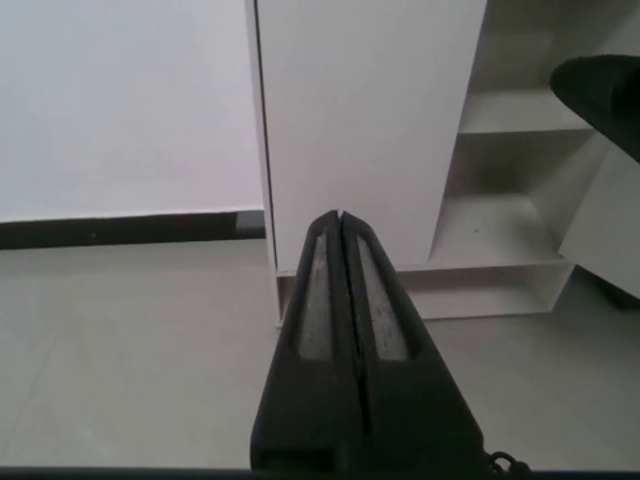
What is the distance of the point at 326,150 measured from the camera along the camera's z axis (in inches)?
20.55

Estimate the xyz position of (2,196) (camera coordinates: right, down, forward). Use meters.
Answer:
(-0.595, -0.081, 0.782)

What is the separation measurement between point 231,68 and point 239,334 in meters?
0.43

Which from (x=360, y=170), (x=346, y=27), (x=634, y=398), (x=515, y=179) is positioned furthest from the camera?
(x=515, y=179)

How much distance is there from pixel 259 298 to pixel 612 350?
1.982 ft

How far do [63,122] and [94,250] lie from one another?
254 millimetres

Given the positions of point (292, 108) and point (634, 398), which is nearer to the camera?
point (292, 108)

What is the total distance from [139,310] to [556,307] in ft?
2.44

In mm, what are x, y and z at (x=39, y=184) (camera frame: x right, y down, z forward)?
(-518, -102, 776)

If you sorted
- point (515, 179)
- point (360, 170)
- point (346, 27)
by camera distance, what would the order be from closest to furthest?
1. point (346, 27)
2. point (360, 170)
3. point (515, 179)

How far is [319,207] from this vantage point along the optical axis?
0.57m

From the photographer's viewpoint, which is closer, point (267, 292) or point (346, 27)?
point (346, 27)

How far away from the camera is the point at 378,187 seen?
0.56m

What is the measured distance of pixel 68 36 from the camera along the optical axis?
64.0 cm

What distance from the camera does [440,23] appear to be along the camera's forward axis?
0.45 m

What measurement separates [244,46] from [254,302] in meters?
0.42

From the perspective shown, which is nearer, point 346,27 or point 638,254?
point 346,27

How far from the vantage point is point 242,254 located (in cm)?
84.7

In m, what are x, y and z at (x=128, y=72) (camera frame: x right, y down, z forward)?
(-0.306, -0.267, 0.680)

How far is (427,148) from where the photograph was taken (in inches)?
21.03

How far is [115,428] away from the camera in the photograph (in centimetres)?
59.6

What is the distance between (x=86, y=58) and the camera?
2.169ft

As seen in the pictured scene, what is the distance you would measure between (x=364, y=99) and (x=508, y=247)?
1.195ft
